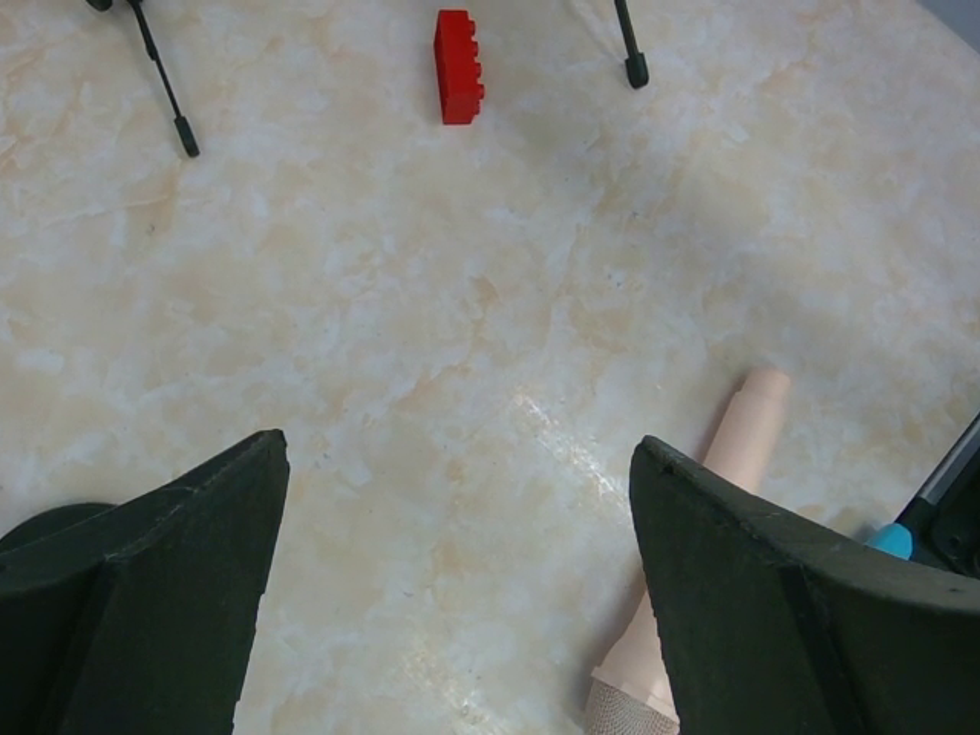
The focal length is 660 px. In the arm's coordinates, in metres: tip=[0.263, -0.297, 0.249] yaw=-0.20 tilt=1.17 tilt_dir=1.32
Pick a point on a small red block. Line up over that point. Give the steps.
Small red block: pixel (461, 88)
Going straight down, the gripper lands at: (409, 524)
Error right in the picture ≈ 0.025 m
Error up in the picture ≈ 0.262 m
Picture right, in the arm's axes = (cos(yaw), sin(yaw)) = (cos(-0.20), sin(-0.20)) = (0.980, -0.199)
Picture up, in the arm's axes = (-sin(yaw), cos(yaw)) = (0.199, 0.980)
Move = error right · picture right + error up · picture up = 0.025 · (0.980, -0.199) + 0.262 · (0.199, 0.980) = (0.077, 0.252) m
Goal = tip + move = (0.263, -0.297) + (0.077, 0.252) = (0.340, -0.045) m
Distance to move = √(0.077² + 0.252²) = 0.264 m
Lined up to begin with (within 0.02 m)? 0.264 ≥ 0.02, so no
